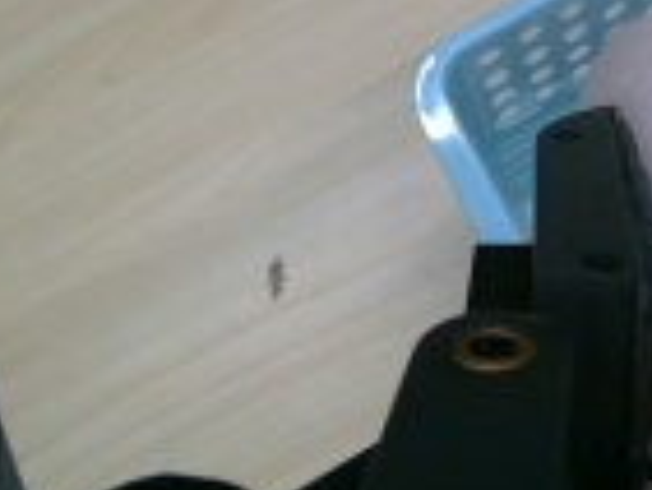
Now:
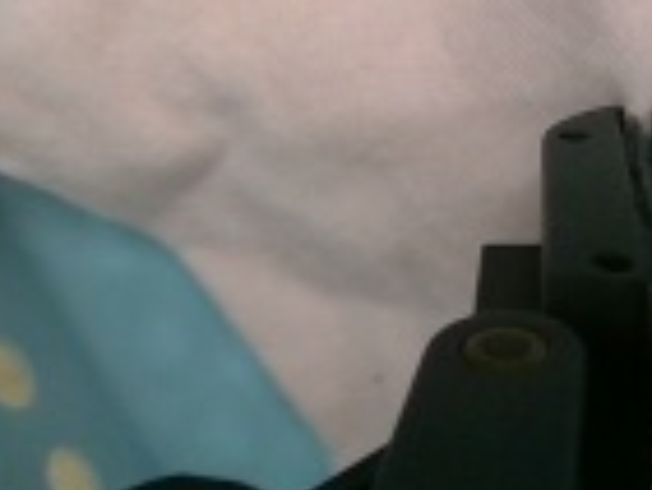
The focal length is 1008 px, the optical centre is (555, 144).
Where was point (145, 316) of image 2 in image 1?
hidden
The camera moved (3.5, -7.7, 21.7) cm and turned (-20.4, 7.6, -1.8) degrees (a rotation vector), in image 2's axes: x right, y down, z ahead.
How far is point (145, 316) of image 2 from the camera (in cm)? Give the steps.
Match in image 1: hidden, so can't triangulate
Estimated depth ~ 13.5 cm
